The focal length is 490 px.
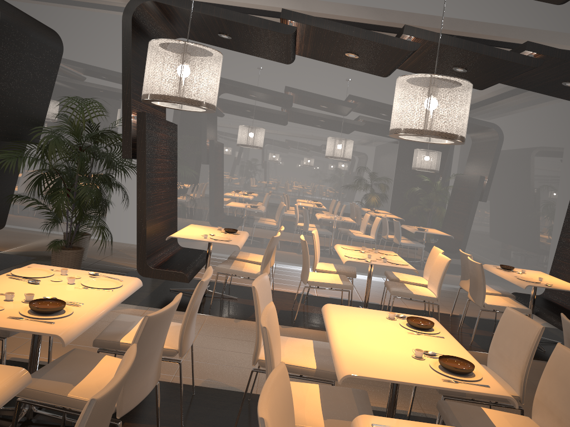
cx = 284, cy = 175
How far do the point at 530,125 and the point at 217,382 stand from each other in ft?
21.9

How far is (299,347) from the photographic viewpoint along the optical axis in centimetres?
314

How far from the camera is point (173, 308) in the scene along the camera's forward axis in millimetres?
2368

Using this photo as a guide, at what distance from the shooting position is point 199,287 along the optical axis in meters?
2.87

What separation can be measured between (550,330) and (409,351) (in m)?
4.71

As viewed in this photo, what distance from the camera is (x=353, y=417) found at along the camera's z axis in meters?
2.30

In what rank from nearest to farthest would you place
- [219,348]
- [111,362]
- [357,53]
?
[111,362] < [219,348] < [357,53]

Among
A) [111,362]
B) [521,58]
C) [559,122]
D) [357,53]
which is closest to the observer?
[111,362]

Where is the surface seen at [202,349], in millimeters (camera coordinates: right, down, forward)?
(-684, 1457, 4101)

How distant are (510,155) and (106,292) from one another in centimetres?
699

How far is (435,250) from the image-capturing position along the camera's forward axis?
6.10m

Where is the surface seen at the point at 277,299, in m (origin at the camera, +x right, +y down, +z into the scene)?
(-0.09, 1.52, 5.98)

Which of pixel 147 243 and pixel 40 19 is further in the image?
pixel 40 19

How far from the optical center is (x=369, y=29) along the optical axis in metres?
7.66

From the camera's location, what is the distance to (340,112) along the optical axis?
7.97 metres

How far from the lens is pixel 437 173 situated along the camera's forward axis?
797cm

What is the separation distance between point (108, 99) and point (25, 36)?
2.51 meters

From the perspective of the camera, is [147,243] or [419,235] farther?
[419,235]

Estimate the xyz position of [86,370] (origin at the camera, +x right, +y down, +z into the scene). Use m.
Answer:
(-0.98, 0.96, 2.42)

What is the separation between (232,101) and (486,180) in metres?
4.30

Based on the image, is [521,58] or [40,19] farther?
[40,19]

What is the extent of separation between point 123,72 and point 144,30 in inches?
27.5

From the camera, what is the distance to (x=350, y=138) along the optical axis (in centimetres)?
797
